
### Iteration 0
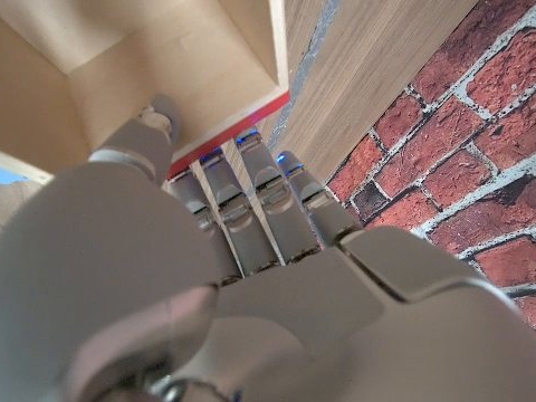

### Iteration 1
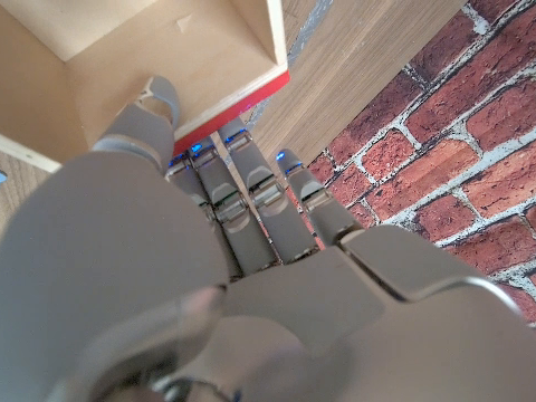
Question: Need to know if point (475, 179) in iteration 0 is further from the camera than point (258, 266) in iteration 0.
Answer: yep

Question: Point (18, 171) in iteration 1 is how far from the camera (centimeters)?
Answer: approx. 21.1 cm

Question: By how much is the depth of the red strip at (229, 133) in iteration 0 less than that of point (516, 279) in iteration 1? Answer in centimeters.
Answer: 25.3 cm

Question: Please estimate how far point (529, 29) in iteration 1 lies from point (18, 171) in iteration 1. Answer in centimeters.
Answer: approx. 59.7 cm

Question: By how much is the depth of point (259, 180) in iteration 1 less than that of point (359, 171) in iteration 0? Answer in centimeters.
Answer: 44.1 cm

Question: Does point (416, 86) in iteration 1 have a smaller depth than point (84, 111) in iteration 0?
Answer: nope

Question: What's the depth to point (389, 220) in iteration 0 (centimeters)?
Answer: approx. 54.2 cm

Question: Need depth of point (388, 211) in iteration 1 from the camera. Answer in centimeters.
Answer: approx. 50.0 cm

